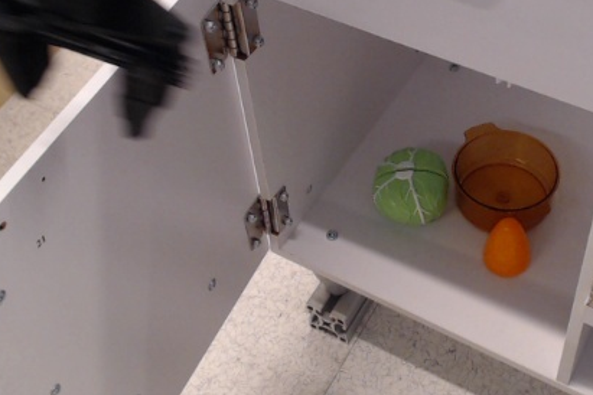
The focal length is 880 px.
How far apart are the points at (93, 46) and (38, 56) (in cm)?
4.7
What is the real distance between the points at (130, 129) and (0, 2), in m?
0.08
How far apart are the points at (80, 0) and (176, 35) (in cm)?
4.0
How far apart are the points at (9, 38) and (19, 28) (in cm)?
0.8
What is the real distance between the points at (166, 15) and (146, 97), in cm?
3.8
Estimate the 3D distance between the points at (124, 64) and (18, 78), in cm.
6.4
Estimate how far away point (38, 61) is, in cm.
41.6
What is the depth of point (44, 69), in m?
0.42
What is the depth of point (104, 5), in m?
0.37
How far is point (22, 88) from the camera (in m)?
0.41
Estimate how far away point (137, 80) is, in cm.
37.6
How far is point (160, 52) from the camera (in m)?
0.38
